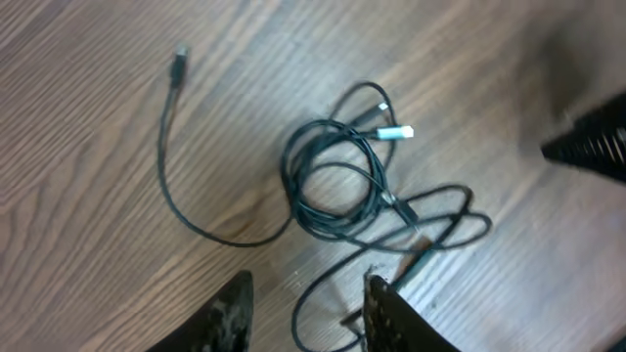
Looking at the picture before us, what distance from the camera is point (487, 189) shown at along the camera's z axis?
29.4cm

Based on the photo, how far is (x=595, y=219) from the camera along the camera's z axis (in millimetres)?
307

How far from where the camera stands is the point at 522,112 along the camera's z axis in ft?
0.942

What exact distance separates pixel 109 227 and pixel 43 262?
0.064 m

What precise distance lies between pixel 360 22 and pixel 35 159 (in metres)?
0.293

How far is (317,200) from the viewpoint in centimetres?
28.2

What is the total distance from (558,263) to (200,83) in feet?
1.233

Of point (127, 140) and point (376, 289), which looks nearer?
point (376, 289)

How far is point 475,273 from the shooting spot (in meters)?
0.304

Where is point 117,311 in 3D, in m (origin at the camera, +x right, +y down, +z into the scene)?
(-0.175, 0.120, 0.281)

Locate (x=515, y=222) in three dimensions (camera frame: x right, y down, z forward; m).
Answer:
(0.192, 0.044, 0.301)

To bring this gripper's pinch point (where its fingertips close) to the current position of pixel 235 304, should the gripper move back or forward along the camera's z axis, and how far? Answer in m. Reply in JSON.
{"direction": "back", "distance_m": 0.022}

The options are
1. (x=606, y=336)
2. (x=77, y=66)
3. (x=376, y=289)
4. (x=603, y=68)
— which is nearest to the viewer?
(x=376, y=289)

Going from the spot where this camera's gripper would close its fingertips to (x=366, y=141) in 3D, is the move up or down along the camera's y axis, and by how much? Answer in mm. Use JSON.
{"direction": "up", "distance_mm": 65}

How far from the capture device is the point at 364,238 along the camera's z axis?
0.953ft

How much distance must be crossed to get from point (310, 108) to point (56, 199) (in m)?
0.228

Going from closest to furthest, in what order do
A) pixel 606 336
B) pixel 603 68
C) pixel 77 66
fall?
1. pixel 77 66
2. pixel 603 68
3. pixel 606 336

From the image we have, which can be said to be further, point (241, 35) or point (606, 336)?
point (606, 336)

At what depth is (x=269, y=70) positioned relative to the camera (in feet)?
0.869

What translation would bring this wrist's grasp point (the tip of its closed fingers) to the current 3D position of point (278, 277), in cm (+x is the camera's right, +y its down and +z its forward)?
(-3.2, 5.8, 19.4)

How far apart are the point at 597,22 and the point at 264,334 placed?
0.413 metres

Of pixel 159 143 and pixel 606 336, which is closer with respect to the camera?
pixel 159 143

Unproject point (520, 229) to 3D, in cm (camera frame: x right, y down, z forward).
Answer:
(19.8, 5.0, 30.2)

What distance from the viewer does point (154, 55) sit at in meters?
0.256

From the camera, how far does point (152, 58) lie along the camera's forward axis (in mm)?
256

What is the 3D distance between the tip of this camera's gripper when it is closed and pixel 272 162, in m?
0.189

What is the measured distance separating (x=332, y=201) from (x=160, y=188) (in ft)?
0.485
